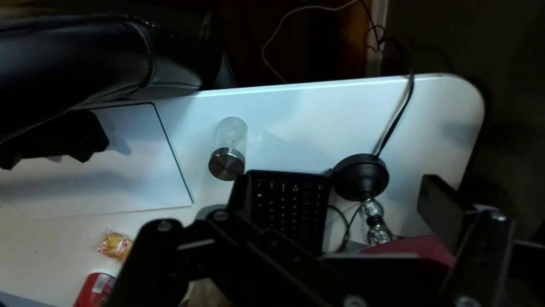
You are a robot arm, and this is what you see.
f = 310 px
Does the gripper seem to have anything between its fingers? It's hard to be sure because the gripper is dark, but nothing is clearly held between its fingers.
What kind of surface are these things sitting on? They're on a white tabletop with rounded corners, in a dimly lit room.
Measured from the camera, is the black chair located at (x=84, y=59) farther than pixel (x=239, y=121)? No
Relative to the silver lid located at (x=226, y=164), how far back does the black keyboard located at (x=289, y=204) sit? (Unit: inches) Around 5.4 in
Which is more close to camera, pixel (x=86, y=15) or the white table located at (x=298, y=115)? Pixel (x=86, y=15)
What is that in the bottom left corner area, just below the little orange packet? It's a red can, partly cut off by the bottom edge of the picture.
What is the depth value of the red can located at (x=96, y=290)? (Unit: inches) Around 23.2 in
